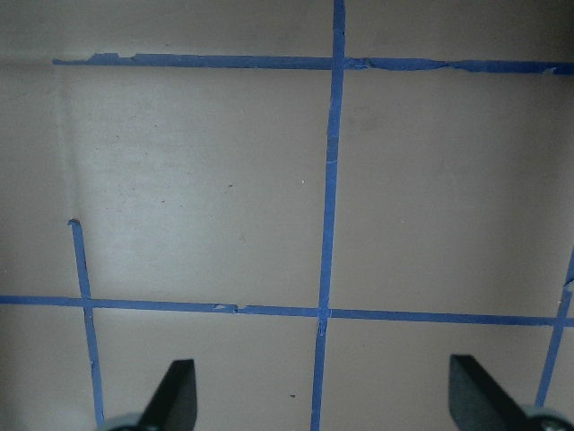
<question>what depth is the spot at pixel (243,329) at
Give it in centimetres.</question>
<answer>43.4 cm.</answer>
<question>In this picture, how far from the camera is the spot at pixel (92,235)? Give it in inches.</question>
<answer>16.2 in.</answer>
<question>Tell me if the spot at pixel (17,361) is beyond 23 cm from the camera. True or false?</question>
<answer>True.</answer>
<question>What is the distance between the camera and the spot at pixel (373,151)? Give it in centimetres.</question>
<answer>37.6 cm.</answer>
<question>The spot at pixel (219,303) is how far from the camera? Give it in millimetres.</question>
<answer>426 mm.</answer>
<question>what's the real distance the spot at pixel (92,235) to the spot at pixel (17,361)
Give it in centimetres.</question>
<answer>18.5 cm.</answer>
